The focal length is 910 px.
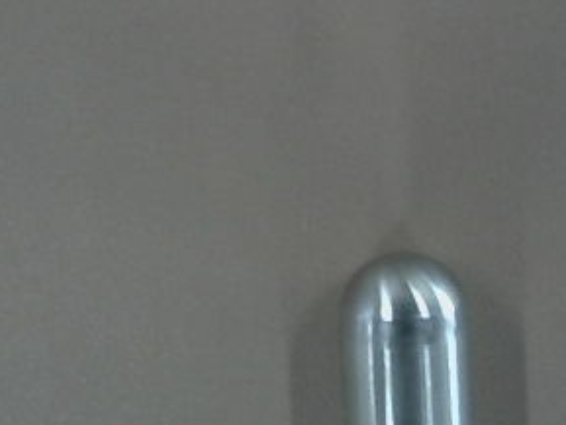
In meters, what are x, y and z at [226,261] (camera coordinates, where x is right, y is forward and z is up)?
(-0.011, 0.186, -0.010)

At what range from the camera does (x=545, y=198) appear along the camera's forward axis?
0.594 ft

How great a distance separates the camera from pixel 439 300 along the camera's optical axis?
0.184 meters

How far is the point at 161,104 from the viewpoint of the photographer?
0.586 ft

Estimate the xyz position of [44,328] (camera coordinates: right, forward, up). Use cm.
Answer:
(-4.8, 19.1, -2.3)

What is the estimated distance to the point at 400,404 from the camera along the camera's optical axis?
0.614ft

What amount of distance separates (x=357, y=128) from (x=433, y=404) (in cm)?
5.9

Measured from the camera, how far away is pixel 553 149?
0.585 feet

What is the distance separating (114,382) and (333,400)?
1.78 inches

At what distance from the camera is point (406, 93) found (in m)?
0.176

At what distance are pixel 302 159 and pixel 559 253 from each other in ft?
0.184

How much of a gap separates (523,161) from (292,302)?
55 millimetres

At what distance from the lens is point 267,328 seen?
19.0 cm

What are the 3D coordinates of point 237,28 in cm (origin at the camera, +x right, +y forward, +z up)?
(-0.9, 17.4, 3.5)

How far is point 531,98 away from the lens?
176mm

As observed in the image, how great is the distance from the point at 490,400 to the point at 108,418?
0.079 meters

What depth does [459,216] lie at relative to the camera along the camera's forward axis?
0.183 metres

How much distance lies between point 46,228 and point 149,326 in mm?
28
